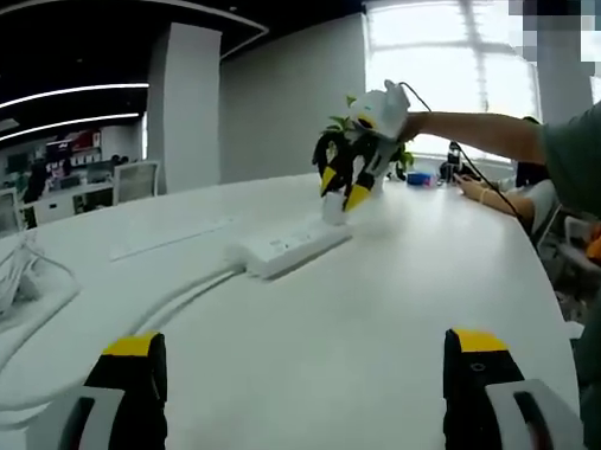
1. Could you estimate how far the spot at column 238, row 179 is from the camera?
Close to 3.65 metres.
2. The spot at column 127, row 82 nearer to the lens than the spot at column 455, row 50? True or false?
False
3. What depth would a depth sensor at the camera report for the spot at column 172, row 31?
The spot at column 172, row 31 sits about 1.97 metres away.
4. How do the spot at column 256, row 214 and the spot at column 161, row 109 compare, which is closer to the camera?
The spot at column 256, row 214, it seems.
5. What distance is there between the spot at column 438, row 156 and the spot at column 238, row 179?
Just about 2.75 metres.
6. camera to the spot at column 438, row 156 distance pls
1.92 metres, roughly.
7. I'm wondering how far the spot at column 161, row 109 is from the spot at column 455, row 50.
3.13 metres
